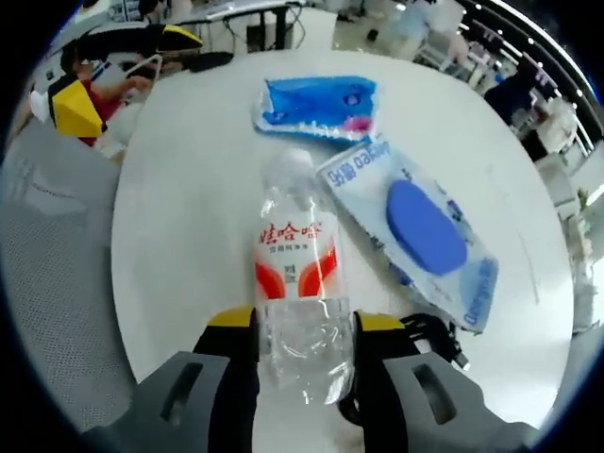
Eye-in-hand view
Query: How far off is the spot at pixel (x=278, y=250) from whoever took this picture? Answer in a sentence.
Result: From the look of it, the spot at pixel (x=278, y=250) is 0.101 m from the camera.
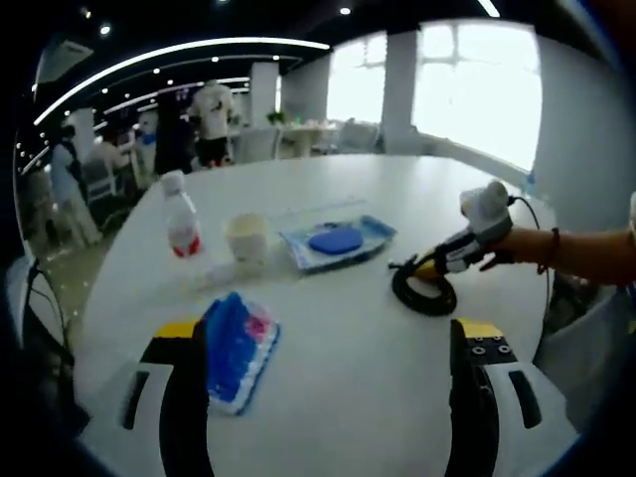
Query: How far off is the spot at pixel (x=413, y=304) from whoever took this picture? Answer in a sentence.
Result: From the look of it, the spot at pixel (x=413, y=304) is 0.268 m from the camera.
